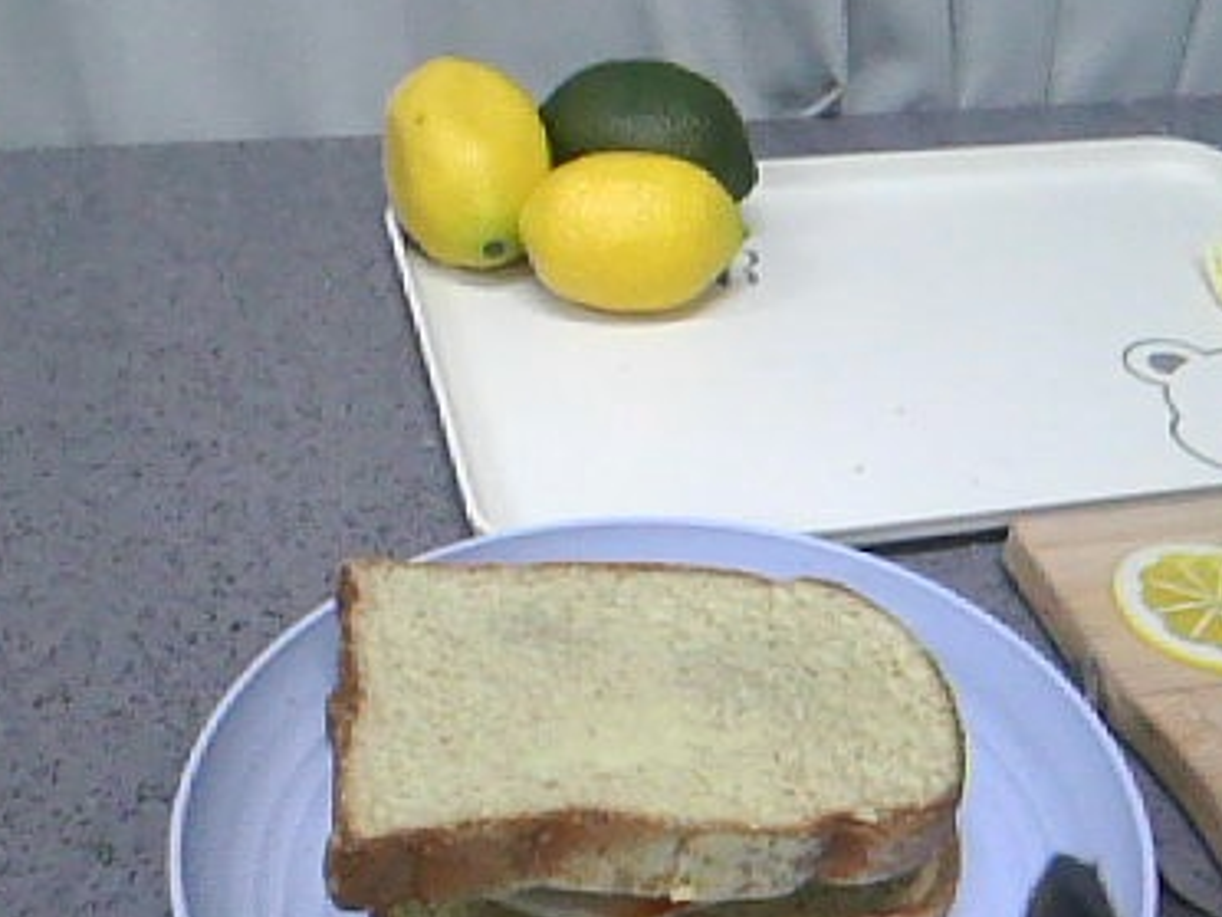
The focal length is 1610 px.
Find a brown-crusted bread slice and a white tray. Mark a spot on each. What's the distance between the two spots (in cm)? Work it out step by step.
Brown-crusted bread slice: at (658, 731), depth ~ 35.0 cm
White tray: at (970, 336), depth ~ 60.8 cm
Difference across the image ~ 18.2 cm
Depth difference = 60.8 - 35.0 = 25.8 cm
Distance = sqrt(difference across the image**2 + depth difference**2) = sqrt(18.2**2 + 25.8**2) = 31.6 cm
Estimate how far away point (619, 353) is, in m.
0.584
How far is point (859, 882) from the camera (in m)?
0.345
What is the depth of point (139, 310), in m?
0.595
